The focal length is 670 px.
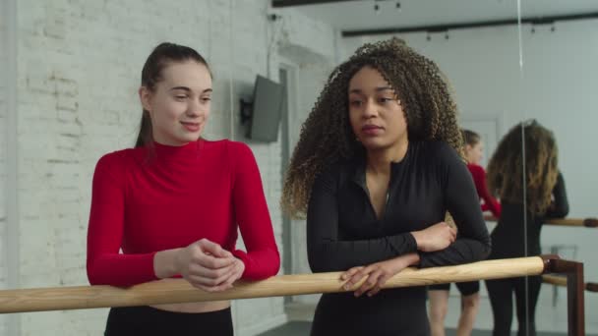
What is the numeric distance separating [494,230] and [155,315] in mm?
1932

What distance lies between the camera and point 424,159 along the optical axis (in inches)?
63.1

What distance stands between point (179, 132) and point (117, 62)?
1.80 meters

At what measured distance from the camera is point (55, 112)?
2959 mm

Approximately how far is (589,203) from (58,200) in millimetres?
2451

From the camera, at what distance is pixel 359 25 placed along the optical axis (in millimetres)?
3000

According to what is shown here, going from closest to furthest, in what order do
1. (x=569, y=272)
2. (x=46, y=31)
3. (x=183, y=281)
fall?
(x=183, y=281), (x=569, y=272), (x=46, y=31)

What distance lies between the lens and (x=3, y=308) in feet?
4.56

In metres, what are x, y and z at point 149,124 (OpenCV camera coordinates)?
(-0.35, -0.10, 1.56)

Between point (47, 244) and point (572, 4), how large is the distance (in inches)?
104

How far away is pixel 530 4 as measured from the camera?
323cm

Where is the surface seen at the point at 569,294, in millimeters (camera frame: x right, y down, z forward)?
(674, 314, 1671)

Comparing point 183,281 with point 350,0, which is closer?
point 183,281

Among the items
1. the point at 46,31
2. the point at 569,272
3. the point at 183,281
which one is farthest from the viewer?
the point at 46,31

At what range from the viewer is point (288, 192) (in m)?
1.81

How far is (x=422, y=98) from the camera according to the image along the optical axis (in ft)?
5.41

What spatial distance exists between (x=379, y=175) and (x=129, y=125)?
1.84 meters

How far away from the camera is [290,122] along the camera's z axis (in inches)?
126

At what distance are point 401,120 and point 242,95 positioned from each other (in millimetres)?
2059

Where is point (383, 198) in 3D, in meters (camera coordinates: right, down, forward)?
(0.20, 0.07, 1.60)

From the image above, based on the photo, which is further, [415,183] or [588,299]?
[588,299]

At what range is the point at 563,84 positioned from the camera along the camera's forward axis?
3184 mm
